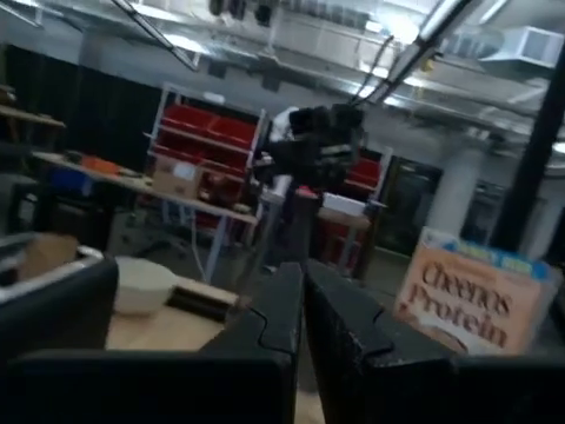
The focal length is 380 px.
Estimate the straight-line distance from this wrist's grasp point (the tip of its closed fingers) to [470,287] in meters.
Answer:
0.605

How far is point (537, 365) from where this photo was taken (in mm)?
36

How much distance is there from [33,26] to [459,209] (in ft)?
19.902

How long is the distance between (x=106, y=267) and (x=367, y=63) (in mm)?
4902

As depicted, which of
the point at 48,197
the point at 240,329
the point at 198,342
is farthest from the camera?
the point at 48,197

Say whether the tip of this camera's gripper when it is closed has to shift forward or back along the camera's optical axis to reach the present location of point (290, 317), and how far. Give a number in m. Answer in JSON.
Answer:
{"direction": "back", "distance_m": 0.038}

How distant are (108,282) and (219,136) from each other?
14.993 feet

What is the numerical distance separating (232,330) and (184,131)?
4.972 m

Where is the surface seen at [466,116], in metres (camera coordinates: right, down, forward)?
(2.518, -1.314, 5.272)

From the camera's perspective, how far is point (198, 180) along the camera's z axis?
3007 mm

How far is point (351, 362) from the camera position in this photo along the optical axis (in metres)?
0.067

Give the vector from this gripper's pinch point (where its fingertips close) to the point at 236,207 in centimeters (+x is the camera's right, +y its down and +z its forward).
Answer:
(-39.4, -5.3, 302.8)

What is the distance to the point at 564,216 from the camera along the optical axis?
5.144 meters

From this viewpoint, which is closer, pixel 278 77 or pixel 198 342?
pixel 198 342

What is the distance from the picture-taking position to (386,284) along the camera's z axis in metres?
5.047

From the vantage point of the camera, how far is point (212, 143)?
4778mm

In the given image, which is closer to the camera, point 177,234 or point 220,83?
point 177,234

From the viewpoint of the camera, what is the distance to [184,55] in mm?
5142

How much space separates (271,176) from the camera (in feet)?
2.077

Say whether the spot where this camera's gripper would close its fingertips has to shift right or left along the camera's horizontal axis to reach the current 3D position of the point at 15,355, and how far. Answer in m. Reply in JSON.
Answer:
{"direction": "left", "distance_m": 0.204}

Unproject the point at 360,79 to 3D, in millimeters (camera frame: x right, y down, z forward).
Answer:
(1020, -1737, 5036)

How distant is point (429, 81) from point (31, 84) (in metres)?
4.818

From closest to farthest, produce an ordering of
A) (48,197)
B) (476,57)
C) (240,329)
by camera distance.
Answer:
1. (240,329)
2. (48,197)
3. (476,57)

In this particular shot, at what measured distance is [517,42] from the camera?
11.630 ft

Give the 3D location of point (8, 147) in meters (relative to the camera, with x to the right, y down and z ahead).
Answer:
(-2.606, -0.610, 3.532)

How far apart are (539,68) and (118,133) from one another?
461.3 cm

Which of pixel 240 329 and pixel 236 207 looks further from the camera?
pixel 236 207
